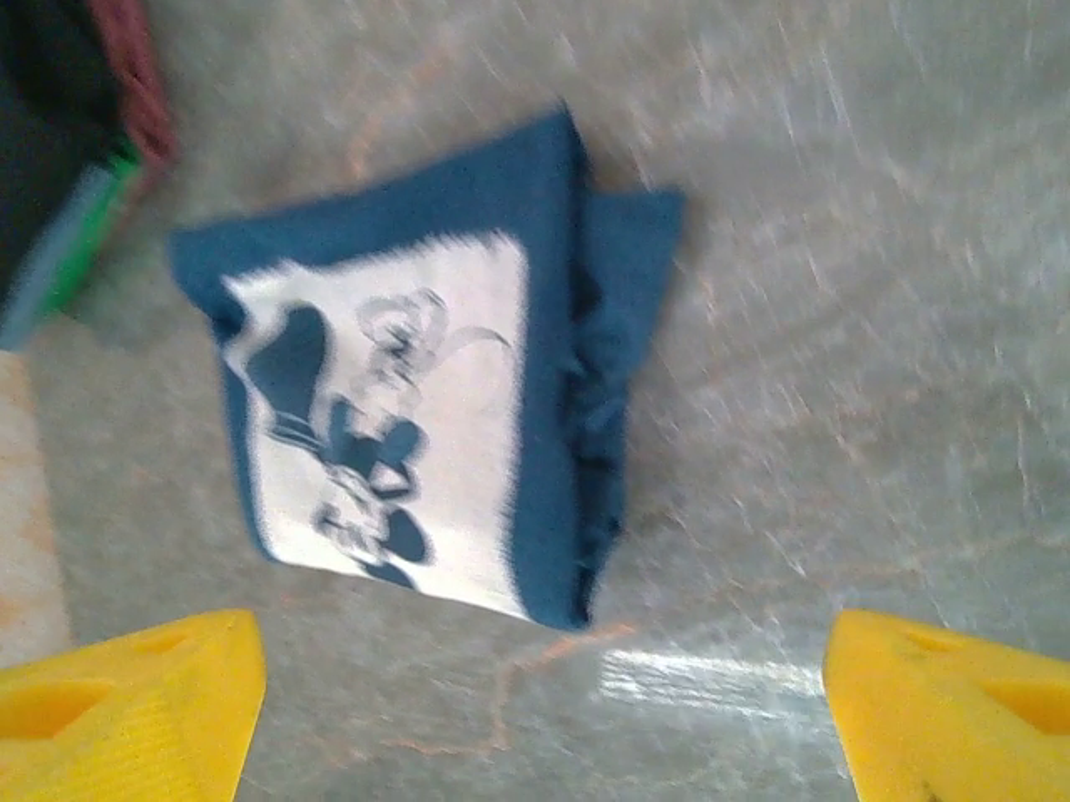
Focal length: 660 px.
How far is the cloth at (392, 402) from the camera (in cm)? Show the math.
Actual size ≈ 18.0 cm
Opposite edges: (358, 576), (440, 163)
Size in the image = sqrt((440 - 358)^2 + (576 - 163)^2) = 421 px
Depth = focal length * actual size / size in the image = 660 * 18.0 / 421 = 28.2 cm
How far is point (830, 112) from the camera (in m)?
0.213
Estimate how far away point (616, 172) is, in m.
0.255
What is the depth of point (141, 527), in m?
0.493
